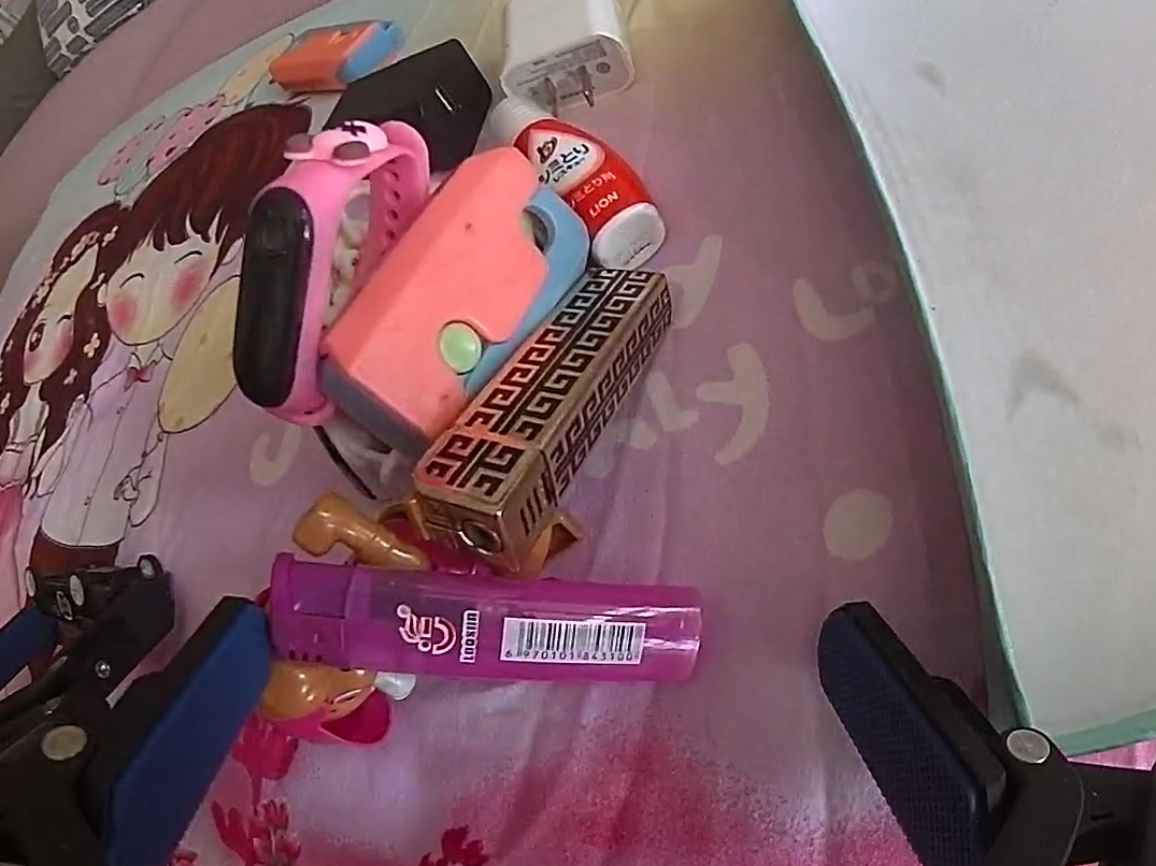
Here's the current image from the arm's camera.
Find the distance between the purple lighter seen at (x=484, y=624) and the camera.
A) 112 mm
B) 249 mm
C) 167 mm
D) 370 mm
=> A
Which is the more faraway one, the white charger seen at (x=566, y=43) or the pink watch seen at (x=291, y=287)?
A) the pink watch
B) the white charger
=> B
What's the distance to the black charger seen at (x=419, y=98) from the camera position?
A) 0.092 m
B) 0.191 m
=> B
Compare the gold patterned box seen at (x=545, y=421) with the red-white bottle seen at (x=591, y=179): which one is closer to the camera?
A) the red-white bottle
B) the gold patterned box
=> B
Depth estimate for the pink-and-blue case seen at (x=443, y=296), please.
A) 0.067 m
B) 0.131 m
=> B
